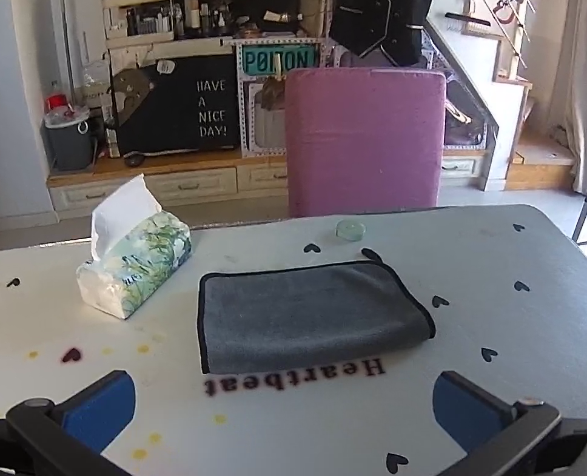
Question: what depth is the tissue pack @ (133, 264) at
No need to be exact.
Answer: Estimated at 24 inches.

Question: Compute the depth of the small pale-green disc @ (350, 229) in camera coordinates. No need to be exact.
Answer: Depth: 31 inches.

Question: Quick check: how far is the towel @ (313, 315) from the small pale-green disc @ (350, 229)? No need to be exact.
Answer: Just about 9 inches.

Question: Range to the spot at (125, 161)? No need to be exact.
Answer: About 86 inches from the camera.

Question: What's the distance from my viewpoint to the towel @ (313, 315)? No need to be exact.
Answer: It's 24 inches away.

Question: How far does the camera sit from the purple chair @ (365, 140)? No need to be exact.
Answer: Roughly 79 inches from the viewpoint.

